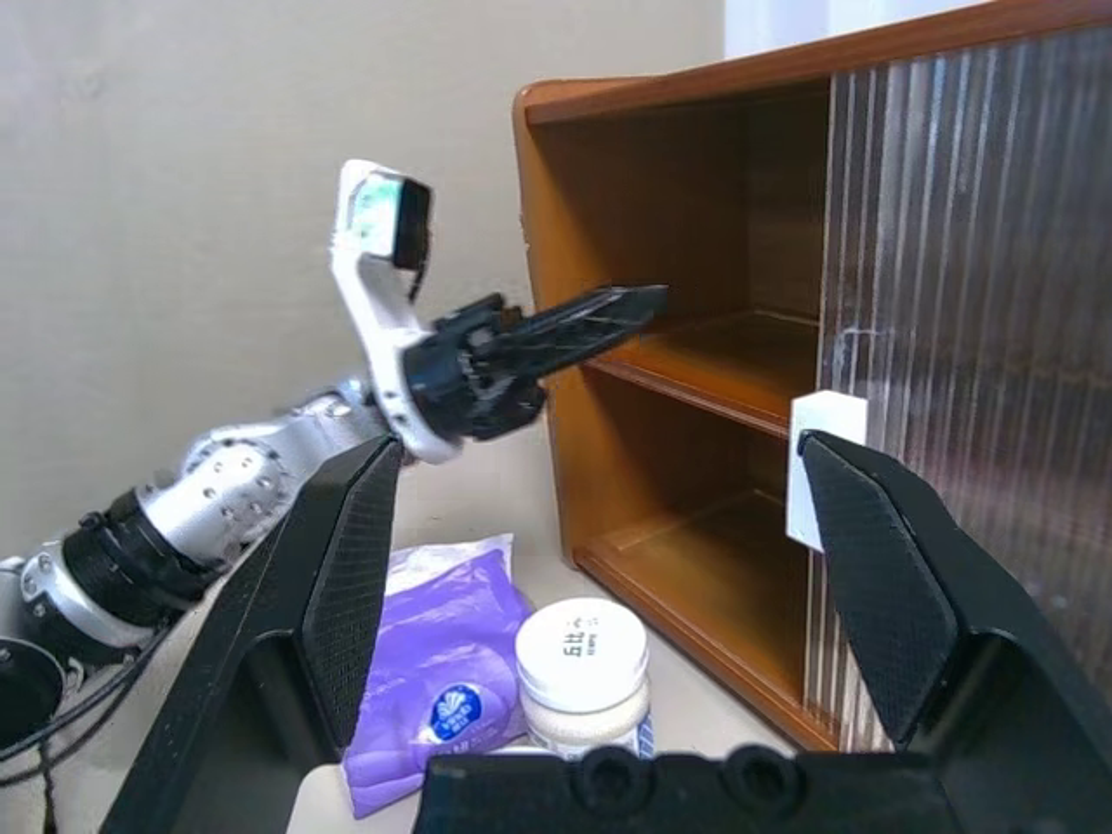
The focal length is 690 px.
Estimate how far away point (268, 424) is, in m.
0.313
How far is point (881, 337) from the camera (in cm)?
22.6
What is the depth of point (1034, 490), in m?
0.199
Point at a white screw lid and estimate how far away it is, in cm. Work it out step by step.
Position in the image: (584, 643)
Endpoints: (516, 655), (647, 655)
Apparent span = 647 - 516 = 131 px
Real span ≈ 5.0 cm
Distance from the camera = focal length × real span / apparent span = 690 × 5.0 / 131 = 26.3 cm
